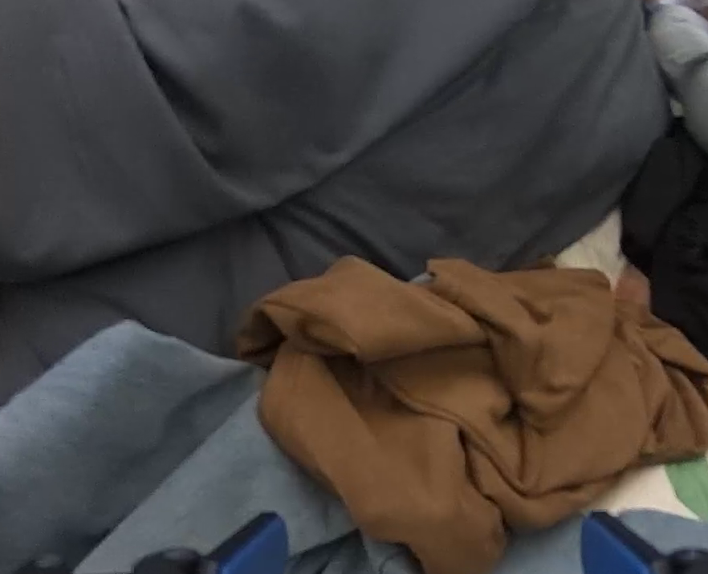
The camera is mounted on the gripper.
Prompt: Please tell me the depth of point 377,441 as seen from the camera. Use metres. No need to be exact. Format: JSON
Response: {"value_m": 0.32}

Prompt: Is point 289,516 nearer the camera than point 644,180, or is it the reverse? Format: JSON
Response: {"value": "point 289,516"}

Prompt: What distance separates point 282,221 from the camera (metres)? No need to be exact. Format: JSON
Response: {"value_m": 0.40}

